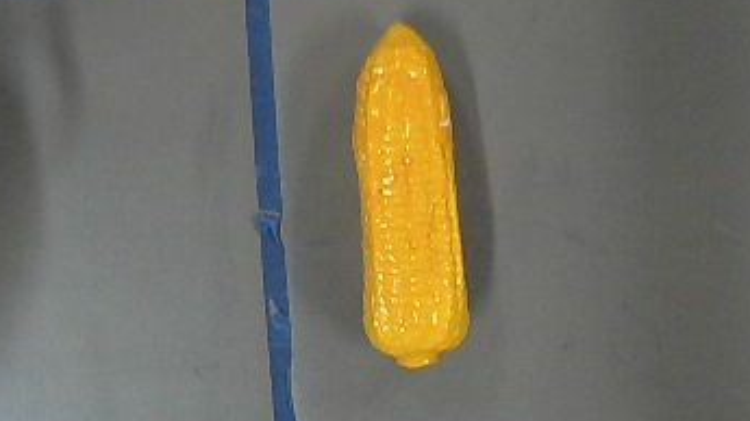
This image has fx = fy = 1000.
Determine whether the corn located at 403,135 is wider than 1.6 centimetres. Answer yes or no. Yes.
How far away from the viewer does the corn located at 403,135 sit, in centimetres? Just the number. 39.5
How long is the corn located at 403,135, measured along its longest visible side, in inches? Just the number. 5.4
